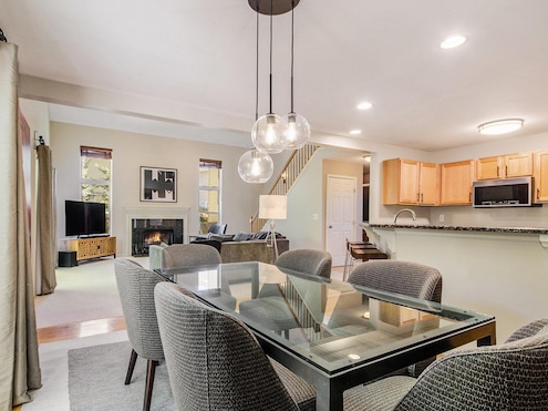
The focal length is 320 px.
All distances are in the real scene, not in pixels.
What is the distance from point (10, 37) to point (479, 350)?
3.18m

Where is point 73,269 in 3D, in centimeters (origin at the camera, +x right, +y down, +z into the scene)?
(-400, 128, 611)

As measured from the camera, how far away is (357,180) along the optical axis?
785 centimetres

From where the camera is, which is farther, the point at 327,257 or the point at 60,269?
the point at 60,269

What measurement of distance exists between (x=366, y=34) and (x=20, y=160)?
2.41 m

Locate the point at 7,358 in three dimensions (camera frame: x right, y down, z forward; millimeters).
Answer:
(-1515, 867, 1694)

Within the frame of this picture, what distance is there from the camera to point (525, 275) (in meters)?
2.58

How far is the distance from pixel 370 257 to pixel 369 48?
7.11ft

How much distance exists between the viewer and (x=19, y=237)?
1809mm

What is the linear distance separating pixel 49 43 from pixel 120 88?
0.87 metres

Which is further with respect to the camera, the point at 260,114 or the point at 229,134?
the point at 229,134

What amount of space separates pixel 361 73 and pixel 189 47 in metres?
1.51

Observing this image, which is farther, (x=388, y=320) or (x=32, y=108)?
(x=32, y=108)

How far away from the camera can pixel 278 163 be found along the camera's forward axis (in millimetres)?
10166

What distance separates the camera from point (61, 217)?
699 cm

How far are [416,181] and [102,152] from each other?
699 centimetres

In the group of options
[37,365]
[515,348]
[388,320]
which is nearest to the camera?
[515,348]

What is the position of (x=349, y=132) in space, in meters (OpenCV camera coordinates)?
(1.11, -1.09, 4.98)

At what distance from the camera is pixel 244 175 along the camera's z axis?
9.19ft

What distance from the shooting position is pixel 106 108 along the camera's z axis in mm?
3280

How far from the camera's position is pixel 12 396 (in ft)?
5.75

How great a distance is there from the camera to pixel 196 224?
893 centimetres

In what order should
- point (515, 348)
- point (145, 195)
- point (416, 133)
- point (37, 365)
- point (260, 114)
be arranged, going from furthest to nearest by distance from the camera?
point (145, 195)
point (416, 133)
point (260, 114)
point (37, 365)
point (515, 348)
